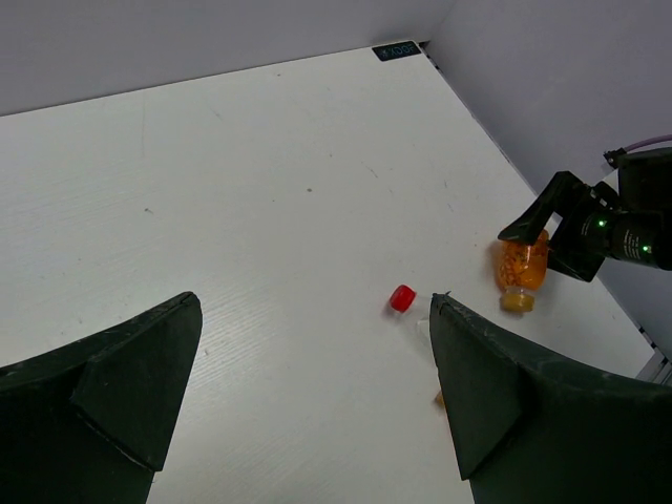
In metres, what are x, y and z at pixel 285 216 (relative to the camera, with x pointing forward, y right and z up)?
(0.532, -0.055, 0.050)

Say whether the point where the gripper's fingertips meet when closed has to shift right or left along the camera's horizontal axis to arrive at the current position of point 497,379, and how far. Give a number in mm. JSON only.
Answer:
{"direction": "right", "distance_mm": 41}

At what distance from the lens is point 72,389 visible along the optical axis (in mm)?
77

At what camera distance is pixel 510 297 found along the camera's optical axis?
0.582 meters

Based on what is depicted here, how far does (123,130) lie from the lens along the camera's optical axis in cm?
50.2

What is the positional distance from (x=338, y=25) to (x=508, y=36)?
30.5 cm

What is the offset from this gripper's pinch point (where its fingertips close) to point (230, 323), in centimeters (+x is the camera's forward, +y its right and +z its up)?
(30.5, -10.2, -5.8)

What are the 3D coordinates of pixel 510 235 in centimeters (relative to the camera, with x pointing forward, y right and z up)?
(56.1, 24.9, 2.8)

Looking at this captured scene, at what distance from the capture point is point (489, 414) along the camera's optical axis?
0.091 meters

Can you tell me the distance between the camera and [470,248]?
2.033 ft

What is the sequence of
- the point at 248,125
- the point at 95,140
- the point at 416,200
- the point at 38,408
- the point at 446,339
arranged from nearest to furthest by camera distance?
the point at 38,408
the point at 446,339
the point at 95,140
the point at 248,125
the point at 416,200

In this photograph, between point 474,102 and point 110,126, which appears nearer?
point 110,126

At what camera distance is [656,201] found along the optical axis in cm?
40.5

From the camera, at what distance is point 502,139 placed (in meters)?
0.786

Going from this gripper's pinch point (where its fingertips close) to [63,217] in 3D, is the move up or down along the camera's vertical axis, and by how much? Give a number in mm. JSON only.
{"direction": "up", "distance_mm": 58}

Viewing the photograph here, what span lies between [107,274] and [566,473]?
0.455m

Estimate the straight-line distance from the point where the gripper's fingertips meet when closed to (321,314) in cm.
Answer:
34.9

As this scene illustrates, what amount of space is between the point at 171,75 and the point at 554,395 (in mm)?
596

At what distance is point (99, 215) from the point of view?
45.2 centimetres

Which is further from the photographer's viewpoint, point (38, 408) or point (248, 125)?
point (248, 125)

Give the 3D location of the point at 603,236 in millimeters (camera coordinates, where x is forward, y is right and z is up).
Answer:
(471, 318, 22)

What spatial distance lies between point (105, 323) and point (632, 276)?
0.786 metres

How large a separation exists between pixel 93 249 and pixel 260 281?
0.182 meters

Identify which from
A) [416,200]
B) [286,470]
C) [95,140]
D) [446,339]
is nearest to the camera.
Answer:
[446,339]

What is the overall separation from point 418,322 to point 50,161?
1.562 feet

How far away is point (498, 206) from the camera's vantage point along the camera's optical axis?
678 mm
